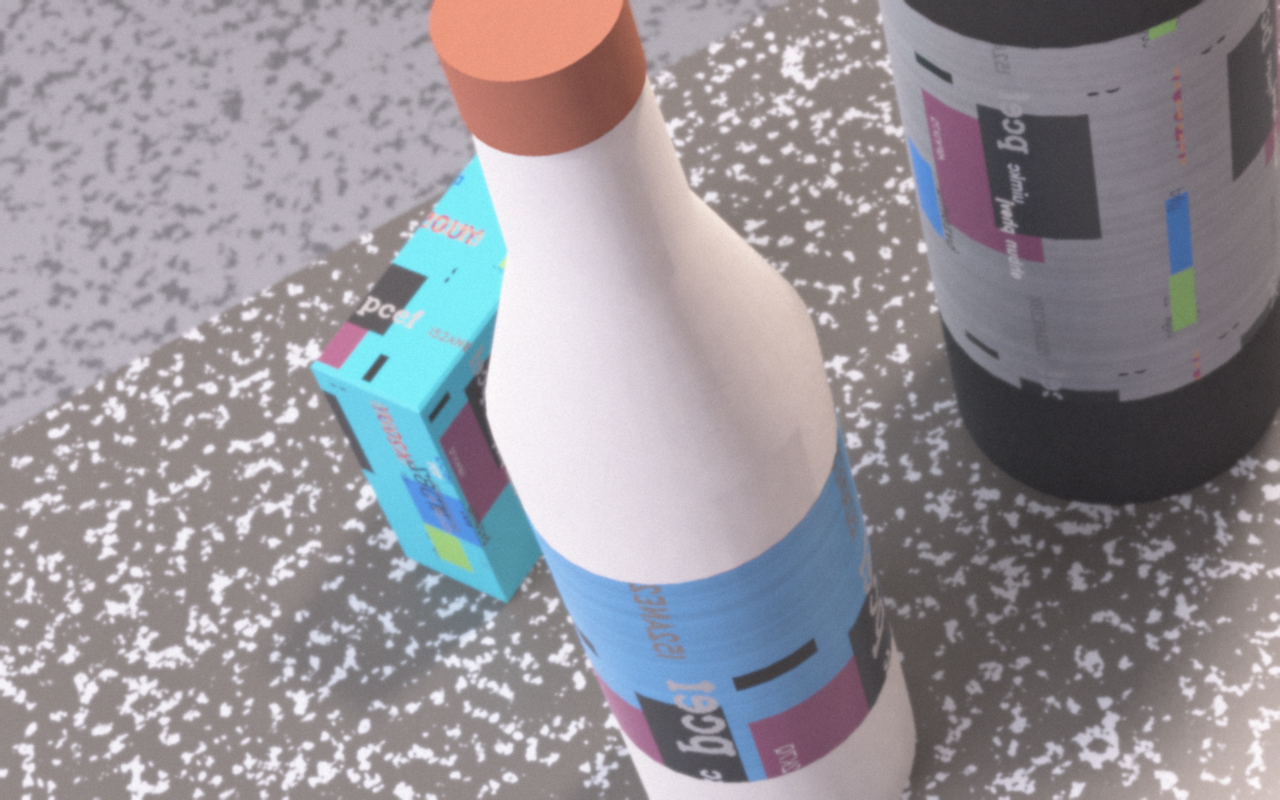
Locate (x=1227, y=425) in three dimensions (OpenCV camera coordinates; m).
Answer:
(0.128, 0.006, 0.594)

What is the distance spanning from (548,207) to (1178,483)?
229mm

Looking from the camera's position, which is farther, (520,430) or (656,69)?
(656,69)

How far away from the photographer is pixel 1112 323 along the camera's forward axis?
1.819 feet

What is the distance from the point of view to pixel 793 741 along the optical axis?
0.532 metres

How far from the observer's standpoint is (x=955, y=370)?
24.04 inches

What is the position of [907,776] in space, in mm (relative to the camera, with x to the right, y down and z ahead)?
(57, 80, 578)

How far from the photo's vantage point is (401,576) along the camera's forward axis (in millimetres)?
637

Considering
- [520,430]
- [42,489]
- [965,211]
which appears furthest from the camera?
[42,489]

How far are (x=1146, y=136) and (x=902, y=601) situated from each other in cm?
13.9

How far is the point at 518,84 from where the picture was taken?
400 mm

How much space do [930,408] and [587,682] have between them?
10.3 centimetres

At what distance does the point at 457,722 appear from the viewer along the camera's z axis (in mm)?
610

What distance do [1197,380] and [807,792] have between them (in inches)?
4.78

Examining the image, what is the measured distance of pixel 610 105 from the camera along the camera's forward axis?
0.410 m

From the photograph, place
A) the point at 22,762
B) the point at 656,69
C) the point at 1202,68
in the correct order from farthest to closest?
1. the point at 656,69
2. the point at 22,762
3. the point at 1202,68

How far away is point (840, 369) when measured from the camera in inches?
25.43

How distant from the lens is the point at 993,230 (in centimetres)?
54.1

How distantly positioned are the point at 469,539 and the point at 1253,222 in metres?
0.184

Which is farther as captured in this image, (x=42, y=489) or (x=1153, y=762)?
(x=42, y=489)

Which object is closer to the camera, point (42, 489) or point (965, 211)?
point (965, 211)

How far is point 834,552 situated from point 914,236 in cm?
18.0

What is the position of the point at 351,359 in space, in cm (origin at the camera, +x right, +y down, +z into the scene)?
(-6.1, -0.9, 57.7)
